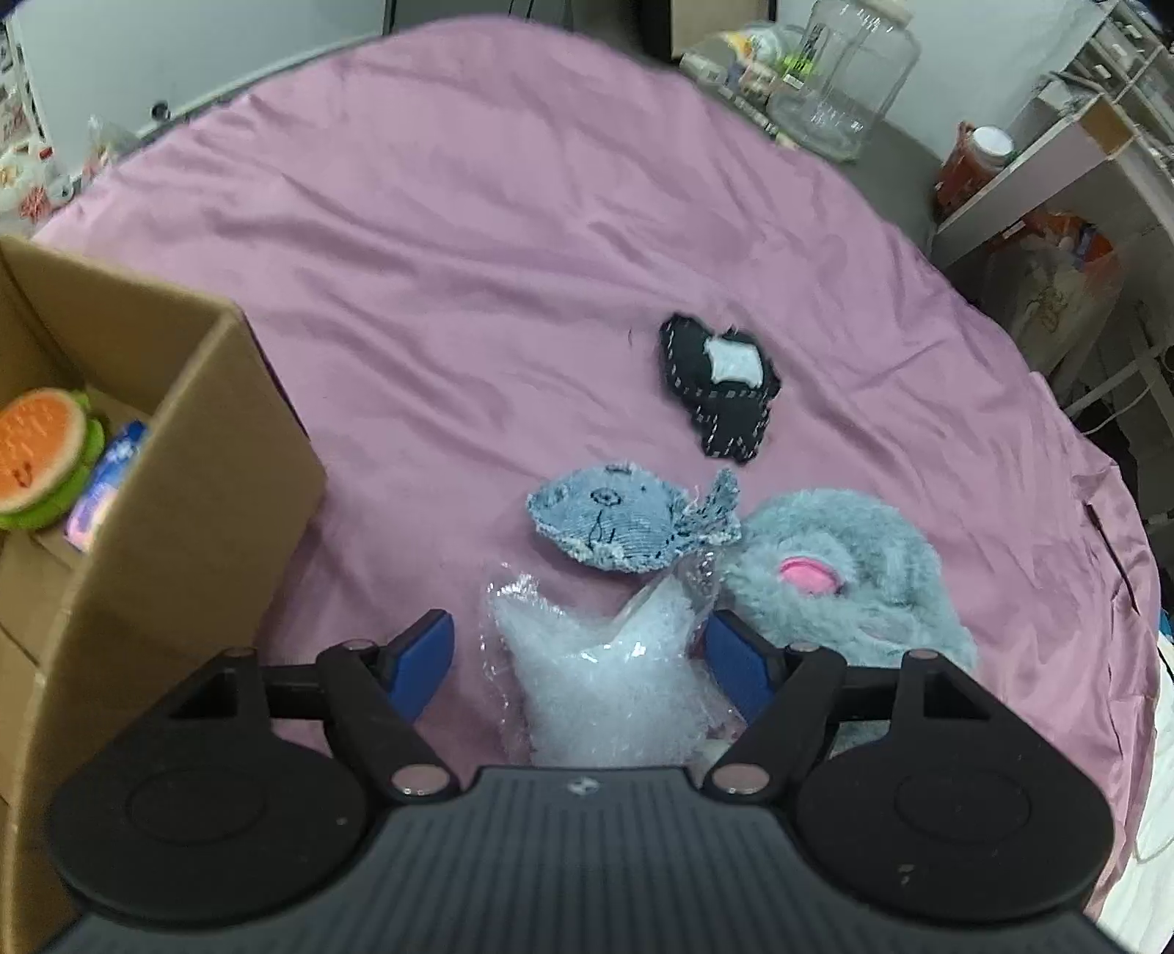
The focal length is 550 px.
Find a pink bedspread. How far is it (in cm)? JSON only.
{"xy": [456, 221], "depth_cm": 23.8}
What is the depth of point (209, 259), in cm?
19.9
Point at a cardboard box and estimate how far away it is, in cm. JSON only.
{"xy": [184, 470], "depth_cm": 9.0}
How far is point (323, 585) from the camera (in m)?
0.161
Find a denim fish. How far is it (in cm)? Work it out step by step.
Location: (624, 525)
Opposite edges: (530, 519), (738, 519)
Size in pixels = 738 - 530 = 208 px
Actual size ≈ 6.4 cm
Depth = focal length · actual size / size in pixels = 550 · 6.4 / 208 = 16.9 cm
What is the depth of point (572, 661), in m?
0.135
